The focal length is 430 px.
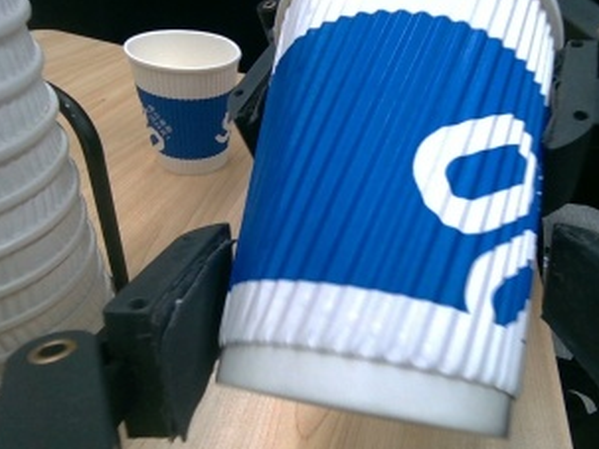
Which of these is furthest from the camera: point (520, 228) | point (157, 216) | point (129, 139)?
point (129, 139)

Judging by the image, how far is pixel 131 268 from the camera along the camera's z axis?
0.271m

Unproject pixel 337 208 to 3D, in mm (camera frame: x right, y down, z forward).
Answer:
(6, -2, 64)

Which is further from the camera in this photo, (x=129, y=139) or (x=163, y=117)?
(x=129, y=139)

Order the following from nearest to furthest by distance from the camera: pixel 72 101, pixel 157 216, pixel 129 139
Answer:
pixel 72 101 → pixel 157 216 → pixel 129 139

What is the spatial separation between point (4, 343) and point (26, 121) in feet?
0.248

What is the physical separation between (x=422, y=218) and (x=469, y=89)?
2.2 centimetres

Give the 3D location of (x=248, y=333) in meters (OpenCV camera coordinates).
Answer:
(-0.008, 0.017, 0.066)

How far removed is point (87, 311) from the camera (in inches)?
7.05

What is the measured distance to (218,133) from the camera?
0.337 m

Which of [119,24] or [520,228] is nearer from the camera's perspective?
[520,228]

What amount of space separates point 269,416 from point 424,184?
17.4cm

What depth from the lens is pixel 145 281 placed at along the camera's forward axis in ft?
0.239

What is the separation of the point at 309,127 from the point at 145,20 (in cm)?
86.1

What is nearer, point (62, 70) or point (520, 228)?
point (520, 228)

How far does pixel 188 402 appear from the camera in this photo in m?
0.072

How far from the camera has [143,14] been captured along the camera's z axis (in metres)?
0.798

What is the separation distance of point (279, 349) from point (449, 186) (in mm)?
35

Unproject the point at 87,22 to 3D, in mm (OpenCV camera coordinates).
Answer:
(-403, -389, 863)

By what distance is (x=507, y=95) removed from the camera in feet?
0.216

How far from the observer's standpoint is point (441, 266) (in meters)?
0.060

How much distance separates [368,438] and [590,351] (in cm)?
15.1

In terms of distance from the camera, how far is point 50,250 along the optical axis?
15.1 cm
